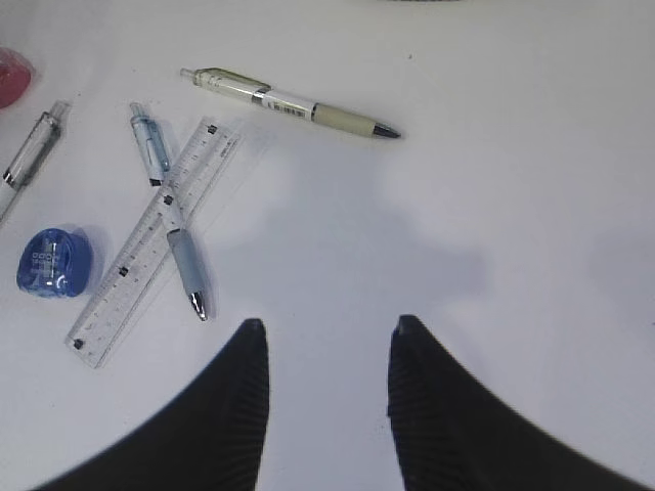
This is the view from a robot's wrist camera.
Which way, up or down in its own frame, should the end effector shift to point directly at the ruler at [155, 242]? down
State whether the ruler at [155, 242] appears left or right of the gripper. left
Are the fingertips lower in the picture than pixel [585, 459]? no
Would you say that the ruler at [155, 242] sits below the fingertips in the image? no
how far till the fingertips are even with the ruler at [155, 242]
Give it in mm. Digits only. 175
